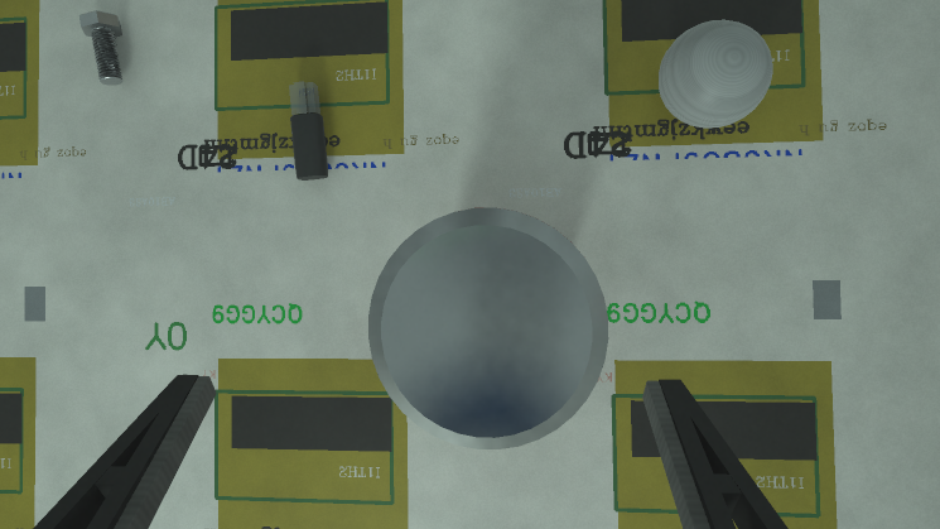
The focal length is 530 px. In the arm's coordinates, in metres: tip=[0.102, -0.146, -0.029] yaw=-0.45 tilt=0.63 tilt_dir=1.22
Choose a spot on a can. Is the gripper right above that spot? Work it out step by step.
Can: at (488, 328)
Where the gripper would land if lowered straight down: (433, 375)
Error right in the image ≈ 0.012 m
Error up in the image ≈ 0.010 m
Image right, in the arm's axes = (cos(yaw), sin(yaw)) = (cos(-0.45), sin(-0.45)) = (0.900, -0.435)
Image up, in the arm's axes = (-sin(yaw), cos(yaw)) = (0.435, 0.900)
Move = error right * image right + error up * image up = 0.012 * (0.900, -0.435) + 0.010 * (0.435, 0.900) = (0.015, 0.004) m
Goal = tip + move = (0.102, -0.146) + (0.015, 0.004) = (0.117, -0.142) m
Length of the move = sqrt(0.015^2 + 0.004^2) = 0.016 m
Lined up (within 0.02 m)? 0.016 < 0.02, so yes
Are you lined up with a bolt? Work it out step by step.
Bolt: at (104, 43)
Where the gripper would land if lowered straight down: (433, 375)
Error right in the image ≈ -0.180 m
Error up in the image ≈ 0.123 m
Image right, in the arm's axes = (cos(yaw), sin(yaw)) = (cos(-0.45), sin(-0.45)) = (0.900, -0.435)
Image up, in the arm's axes = (-sin(yaw), cos(yaw)) = (0.435, 0.900)
Move = error right * image right + error up * image up = -0.180 * (0.900, -0.435) + 0.123 * (0.435, 0.900) = (-0.108, 0.189) m
Goal = tip + move = (0.102, -0.146) + (-0.108, 0.189) = (-0.006, 0.043) m
Length of the move = sqrt((-0.108)^2 + 0.189^2) = 0.218 m
Lined up (within 0.02 m)? 0.218 >= 0.02, so no
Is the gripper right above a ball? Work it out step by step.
Ball: at (716, 73)
Where the gripper would land if lowered straight down: (433, 375)
Error right in the image ≈ 0.093 m
Error up in the image ≈ 0.093 m
Image right, in the arm's axes = (cos(yaw), sin(yaw)) = (cos(-0.45), sin(-0.45)) = (0.900, -0.435)
Image up, in the arm's axes = (-sin(yaw), cos(yaw)) = (0.435, 0.900)
Move = error right * image right + error up * image up = 0.093 * (0.900, -0.435) + 0.093 * (0.435, 0.900) = (0.124, 0.043) m
Goal = tip + move = (0.102, -0.146) + (0.124, 0.043) = (0.226, -0.103) m
Length of the move = sqrt(0.124^2 + 0.043^2) = 0.131 m
Lined up (within 0.02 m)? 0.131 >= 0.02, so no
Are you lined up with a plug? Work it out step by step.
Plug: at (308, 131)
Where the gripper would land if lowered straight down: (433, 375)
Error right in the image ≈ -0.078 m
Error up in the image ≈ 0.079 m
Image right, in the arm's axes = (cos(yaw), sin(yaw)) = (cos(-0.45), sin(-0.45)) = (0.900, -0.435)
Image up, in the arm's axes = (-sin(yaw), cos(yaw)) = (0.435, 0.900)
Move = error right * image right + error up * image up = -0.078 * (0.900, -0.435) + 0.079 * (0.435, 0.900) = (-0.036, 0.105) m
Goal = tip + move = (0.102, -0.146) + (-0.036, 0.105) = (0.066, -0.041) m
Length of the move = sqrt((-0.036)^2 + 0.105^2) = 0.111 m
Lined up (within 0.02 m)? 0.111 >= 0.02, so no
